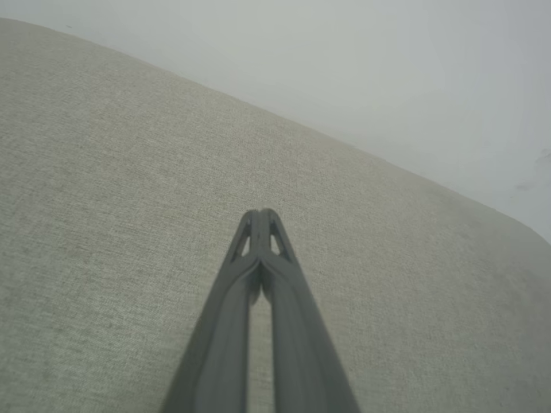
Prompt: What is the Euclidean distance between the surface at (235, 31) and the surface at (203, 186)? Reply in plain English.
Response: 409 mm

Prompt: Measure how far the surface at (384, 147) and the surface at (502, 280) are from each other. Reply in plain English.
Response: Somewhere around 399 mm.

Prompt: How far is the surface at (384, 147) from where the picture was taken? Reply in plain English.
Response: Depth: 669 mm.

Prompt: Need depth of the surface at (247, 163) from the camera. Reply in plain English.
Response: Approximately 298 mm.

